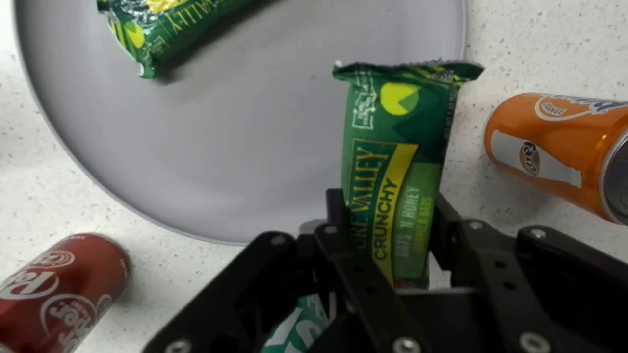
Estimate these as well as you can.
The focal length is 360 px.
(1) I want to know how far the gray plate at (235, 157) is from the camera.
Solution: 245 millimeters
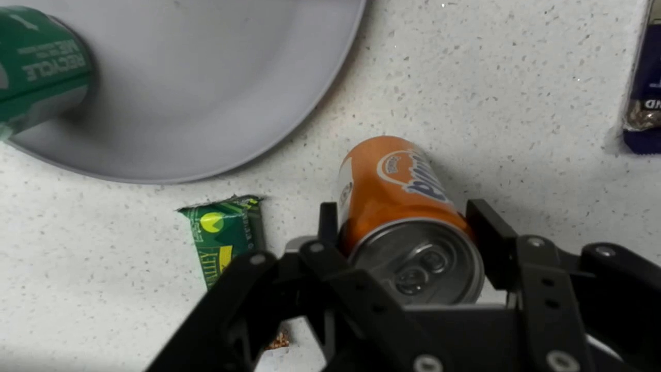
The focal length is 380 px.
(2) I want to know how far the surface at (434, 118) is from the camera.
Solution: 229 millimeters
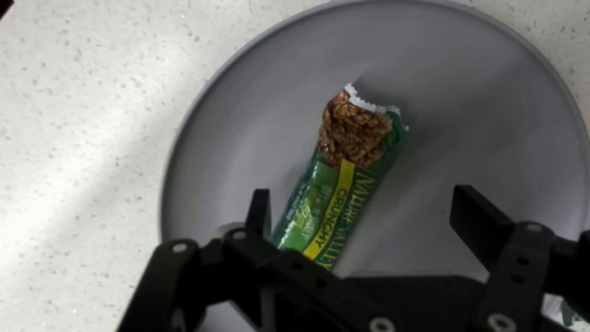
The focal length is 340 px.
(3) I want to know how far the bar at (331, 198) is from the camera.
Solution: 183 millimeters
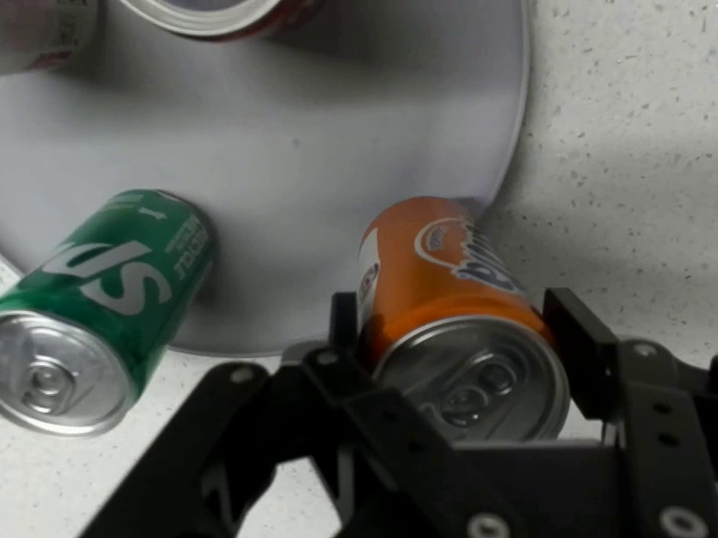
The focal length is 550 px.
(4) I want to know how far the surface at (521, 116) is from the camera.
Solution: 225 millimeters
